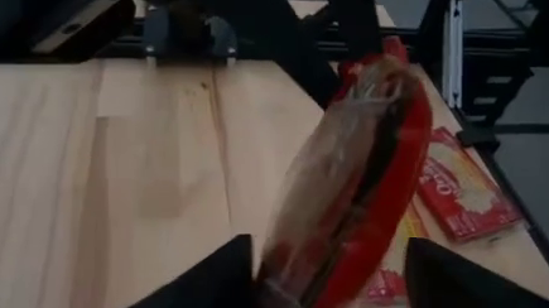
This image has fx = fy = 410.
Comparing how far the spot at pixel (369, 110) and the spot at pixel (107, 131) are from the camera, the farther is the spot at pixel (107, 131).
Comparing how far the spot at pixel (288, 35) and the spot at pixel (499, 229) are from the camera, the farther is the spot at pixel (499, 229).
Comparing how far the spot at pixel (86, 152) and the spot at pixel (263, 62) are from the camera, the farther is the spot at pixel (263, 62).
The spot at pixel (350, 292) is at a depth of 3.1 in.
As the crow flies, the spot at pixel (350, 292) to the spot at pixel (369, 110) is 1.4 in.
